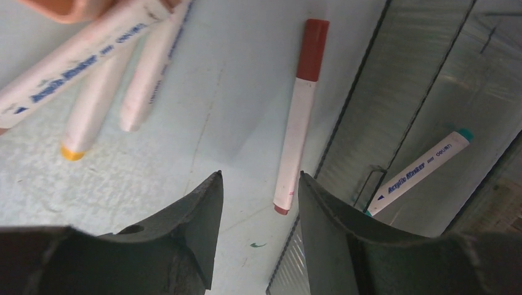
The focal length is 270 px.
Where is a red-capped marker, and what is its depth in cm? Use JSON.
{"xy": [298, 123], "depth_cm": 16.0}
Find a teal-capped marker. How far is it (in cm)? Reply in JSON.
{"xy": [425, 168], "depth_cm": 19.4}
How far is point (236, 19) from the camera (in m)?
0.128
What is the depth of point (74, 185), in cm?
14.1
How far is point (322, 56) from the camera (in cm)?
13.9
